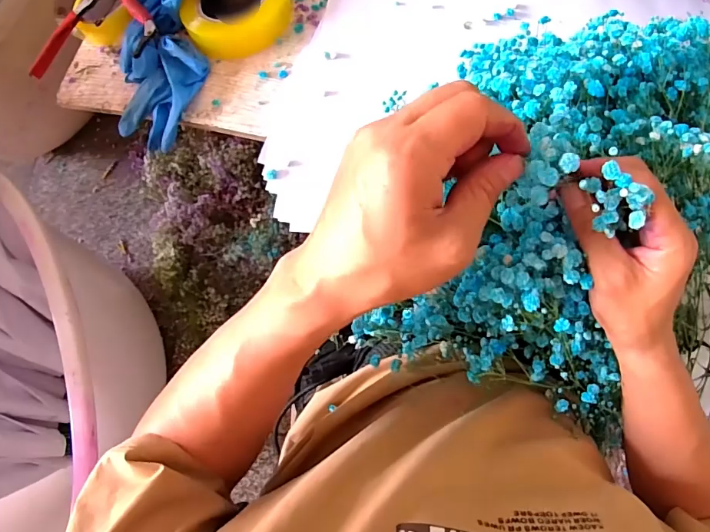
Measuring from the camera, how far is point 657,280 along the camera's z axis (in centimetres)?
23.2

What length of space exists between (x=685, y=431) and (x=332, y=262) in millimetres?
285

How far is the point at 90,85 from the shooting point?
1.679ft

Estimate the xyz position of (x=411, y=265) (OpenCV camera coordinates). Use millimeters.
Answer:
(25, 0, 213)

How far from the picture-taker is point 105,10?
0.463 metres

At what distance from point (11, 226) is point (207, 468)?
1.901ft

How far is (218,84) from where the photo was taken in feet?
1.634

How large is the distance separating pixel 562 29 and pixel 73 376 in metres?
0.717

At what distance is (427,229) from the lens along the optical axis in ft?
0.667

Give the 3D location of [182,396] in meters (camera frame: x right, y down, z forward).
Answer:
(-0.113, 0.079, 0.282)

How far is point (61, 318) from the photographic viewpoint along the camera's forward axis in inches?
19.87

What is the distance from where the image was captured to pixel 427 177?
19.5 cm

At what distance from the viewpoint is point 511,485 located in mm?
250

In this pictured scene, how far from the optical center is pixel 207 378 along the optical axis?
272 millimetres

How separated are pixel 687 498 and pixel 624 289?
21.1 centimetres

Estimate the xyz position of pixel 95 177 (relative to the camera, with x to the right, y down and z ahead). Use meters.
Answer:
(-0.731, -0.263, 1.165)
